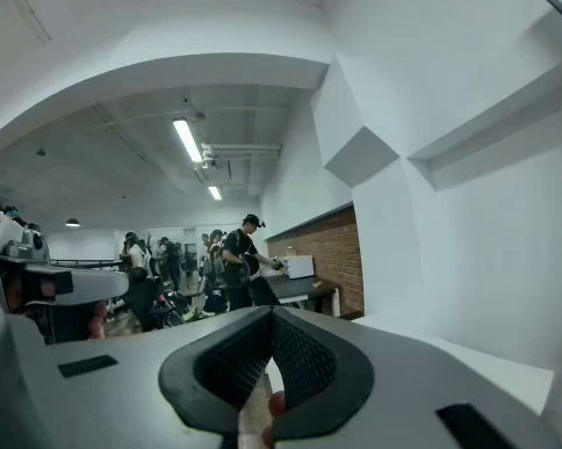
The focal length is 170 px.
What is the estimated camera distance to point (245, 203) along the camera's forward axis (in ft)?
16.650

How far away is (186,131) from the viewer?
6.576ft

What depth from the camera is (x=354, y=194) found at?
96.8 centimetres

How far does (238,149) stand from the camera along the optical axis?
257.2cm

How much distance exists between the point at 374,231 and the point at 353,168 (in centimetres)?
34.2

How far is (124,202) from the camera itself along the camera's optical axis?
4.034m

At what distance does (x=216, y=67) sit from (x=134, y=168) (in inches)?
154.18

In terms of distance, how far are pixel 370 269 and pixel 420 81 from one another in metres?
0.896

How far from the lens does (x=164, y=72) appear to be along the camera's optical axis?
0.640 meters

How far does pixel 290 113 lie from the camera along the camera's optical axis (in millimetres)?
2077

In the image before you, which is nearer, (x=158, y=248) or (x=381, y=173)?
(x=381, y=173)

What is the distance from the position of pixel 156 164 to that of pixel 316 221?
3654 mm

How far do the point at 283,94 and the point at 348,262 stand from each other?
2.125 meters

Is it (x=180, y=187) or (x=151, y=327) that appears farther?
(x=180, y=187)

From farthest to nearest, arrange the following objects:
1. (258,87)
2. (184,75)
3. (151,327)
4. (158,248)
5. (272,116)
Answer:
(158,248) > (272,116) > (258,87) > (151,327) > (184,75)

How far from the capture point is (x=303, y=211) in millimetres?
1957

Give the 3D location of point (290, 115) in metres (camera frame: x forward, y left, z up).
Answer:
(2.086, -0.133, 1.451)

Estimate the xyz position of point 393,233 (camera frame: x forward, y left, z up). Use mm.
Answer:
(710, -503, -45)

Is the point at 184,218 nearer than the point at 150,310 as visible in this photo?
No

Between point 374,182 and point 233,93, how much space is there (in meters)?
2.080

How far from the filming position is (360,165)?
800 millimetres

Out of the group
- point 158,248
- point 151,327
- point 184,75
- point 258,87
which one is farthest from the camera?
point 158,248

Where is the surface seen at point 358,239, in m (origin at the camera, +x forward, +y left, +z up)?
(1.256, -0.582, -0.116)
